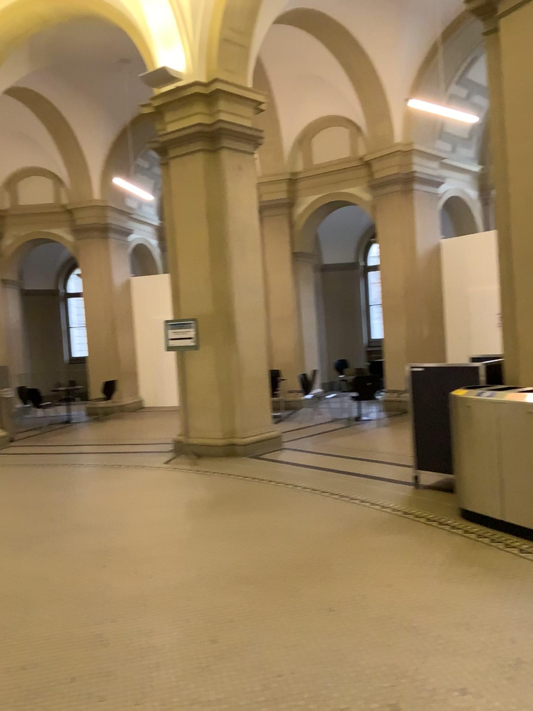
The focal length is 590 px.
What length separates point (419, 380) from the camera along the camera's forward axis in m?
4.96

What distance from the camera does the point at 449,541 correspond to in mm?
4145

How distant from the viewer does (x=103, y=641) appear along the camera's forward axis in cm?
309

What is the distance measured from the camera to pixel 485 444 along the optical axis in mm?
4258

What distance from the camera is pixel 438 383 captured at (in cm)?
486

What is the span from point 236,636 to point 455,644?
108 centimetres

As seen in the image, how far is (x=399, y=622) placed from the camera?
10.1 ft

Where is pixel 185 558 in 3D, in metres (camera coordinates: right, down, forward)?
(-0.57, 1.43, 4.14)

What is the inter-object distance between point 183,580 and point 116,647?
0.78 meters

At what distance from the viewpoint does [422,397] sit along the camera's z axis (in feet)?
16.3

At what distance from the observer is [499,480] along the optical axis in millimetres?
4242

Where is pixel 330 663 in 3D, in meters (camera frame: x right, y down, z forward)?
(0.29, 1.44, 2.75)

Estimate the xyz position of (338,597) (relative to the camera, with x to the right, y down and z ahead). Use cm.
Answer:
(41, 140, 340)

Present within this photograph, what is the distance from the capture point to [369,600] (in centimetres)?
334
